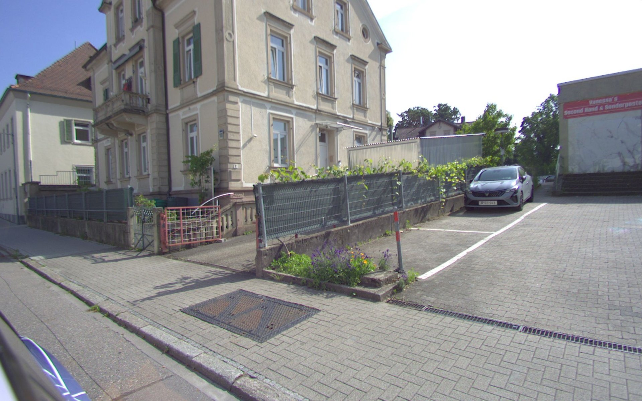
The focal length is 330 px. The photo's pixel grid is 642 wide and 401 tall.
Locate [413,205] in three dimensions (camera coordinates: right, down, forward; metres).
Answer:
(2.87, 0.18, 9.86)

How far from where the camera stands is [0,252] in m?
11.4

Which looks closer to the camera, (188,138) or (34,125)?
(188,138)

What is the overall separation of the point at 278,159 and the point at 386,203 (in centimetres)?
708

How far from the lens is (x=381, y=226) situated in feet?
27.7

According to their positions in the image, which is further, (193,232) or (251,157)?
(251,157)

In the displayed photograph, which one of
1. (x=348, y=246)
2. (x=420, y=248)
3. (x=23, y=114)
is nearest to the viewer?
(x=420, y=248)

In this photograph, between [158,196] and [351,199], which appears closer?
[351,199]

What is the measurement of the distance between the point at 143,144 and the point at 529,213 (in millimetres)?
16593

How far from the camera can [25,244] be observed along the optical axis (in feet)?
41.7

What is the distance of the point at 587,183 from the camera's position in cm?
1366

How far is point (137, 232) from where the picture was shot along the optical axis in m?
9.59

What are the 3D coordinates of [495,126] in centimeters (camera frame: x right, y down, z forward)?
(867, -346, 1617)

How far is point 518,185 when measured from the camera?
10532 mm

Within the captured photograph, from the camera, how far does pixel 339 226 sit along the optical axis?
7298 millimetres

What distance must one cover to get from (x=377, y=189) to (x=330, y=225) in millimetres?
1916

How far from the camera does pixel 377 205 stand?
865 cm

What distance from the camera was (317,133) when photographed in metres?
16.1

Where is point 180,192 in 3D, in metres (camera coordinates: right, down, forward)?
(-5.94, -0.27, 14.63)

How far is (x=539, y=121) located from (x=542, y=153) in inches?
256

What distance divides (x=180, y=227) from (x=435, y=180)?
28.2 feet

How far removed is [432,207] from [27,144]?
2795cm

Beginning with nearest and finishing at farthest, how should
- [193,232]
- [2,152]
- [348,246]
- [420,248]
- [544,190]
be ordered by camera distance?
[420,248] → [348,246] → [193,232] → [544,190] → [2,152]
